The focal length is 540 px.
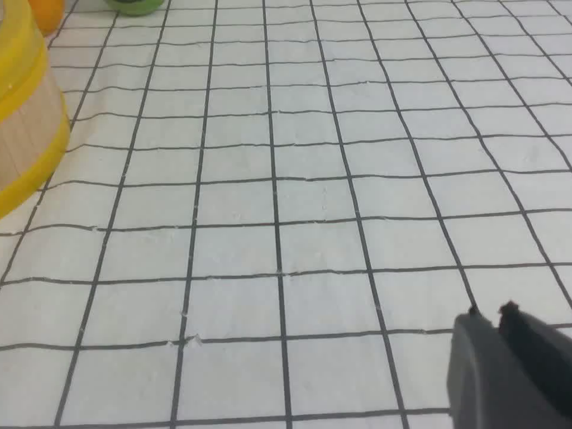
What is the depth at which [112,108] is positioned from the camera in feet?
1.35

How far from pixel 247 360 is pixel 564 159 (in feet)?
0.82

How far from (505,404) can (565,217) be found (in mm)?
270

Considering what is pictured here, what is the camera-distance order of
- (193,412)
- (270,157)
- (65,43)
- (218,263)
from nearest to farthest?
1. (193,412)
2. (218,263)
3. (270,157)
4. (65,43)

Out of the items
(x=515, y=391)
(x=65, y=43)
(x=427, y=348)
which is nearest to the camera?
(x=515, y=391)

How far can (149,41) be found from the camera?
0.50m

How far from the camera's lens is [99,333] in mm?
260

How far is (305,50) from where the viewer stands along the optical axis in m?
0.48

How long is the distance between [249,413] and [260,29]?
0.39 meters

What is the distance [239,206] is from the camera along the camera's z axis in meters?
0.33

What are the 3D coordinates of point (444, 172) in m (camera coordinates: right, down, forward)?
(0.102, -0.027, 0.350)

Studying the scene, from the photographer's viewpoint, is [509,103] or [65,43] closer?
[509,103]

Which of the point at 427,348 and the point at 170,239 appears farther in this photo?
the point at 170,239

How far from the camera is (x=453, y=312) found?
268mm

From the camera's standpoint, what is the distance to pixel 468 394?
0.275 feet

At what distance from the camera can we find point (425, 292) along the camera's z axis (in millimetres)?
277

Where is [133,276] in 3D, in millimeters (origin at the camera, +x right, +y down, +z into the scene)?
(-81, 33, 287)

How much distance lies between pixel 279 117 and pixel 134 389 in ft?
0.75

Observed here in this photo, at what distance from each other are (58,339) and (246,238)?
0.11 meters

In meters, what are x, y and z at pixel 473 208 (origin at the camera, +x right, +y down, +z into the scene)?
(0.112, -0.004, 0.324)

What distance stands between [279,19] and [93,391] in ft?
1.32

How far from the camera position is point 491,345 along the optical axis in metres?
0.09

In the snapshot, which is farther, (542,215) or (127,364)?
(542,215)
